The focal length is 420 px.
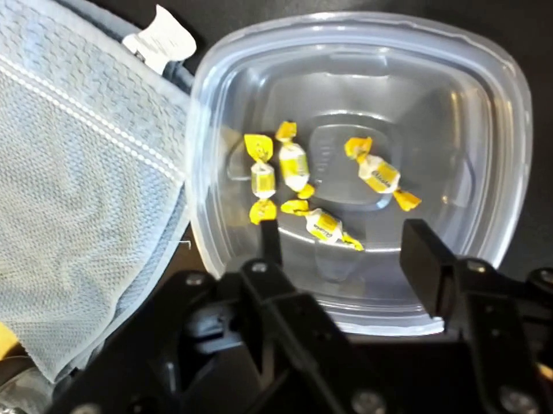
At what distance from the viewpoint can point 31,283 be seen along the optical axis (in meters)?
0.376

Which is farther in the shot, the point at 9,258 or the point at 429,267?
the point at 9,258

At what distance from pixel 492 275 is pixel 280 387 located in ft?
0.247

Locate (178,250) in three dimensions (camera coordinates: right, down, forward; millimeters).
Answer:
(-79, 35, 338)

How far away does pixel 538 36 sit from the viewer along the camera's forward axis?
218 mm

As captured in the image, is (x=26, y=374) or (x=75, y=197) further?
(x=26, y=374)

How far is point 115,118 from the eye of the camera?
28.4 cm

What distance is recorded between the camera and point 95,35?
0.262m

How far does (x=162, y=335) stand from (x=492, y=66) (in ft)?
0.562

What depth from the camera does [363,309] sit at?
9.99 inches

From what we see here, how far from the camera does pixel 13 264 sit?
0.374 metres

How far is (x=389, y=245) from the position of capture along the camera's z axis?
0.925 ft

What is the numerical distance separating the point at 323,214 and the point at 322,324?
0.621 ft

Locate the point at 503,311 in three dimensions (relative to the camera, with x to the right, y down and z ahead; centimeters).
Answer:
(5.2, 2.4, 9.7)

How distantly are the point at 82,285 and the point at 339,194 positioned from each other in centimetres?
23.6

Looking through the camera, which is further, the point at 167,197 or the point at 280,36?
the point at 167,197

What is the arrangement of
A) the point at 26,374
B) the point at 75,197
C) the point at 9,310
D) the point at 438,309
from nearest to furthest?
the point at 438,309
the point at 75,197
the point at 9,310
the point at 26,374

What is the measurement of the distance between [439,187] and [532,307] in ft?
0.480

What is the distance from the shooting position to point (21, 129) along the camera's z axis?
0.309 metres

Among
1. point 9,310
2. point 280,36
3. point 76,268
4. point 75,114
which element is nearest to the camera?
point 280,36

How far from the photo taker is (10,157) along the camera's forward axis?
1.064ft

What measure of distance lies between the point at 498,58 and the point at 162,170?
0.211 m

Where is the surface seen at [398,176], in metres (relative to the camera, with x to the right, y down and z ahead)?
(0.074, -0.019, 0.260)
